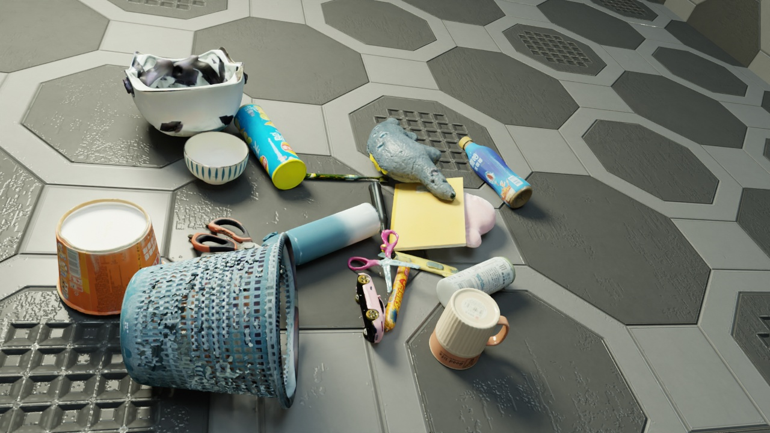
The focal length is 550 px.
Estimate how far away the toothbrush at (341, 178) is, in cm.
114.9
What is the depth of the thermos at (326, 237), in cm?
96.7
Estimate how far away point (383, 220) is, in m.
1.047
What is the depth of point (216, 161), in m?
1.016
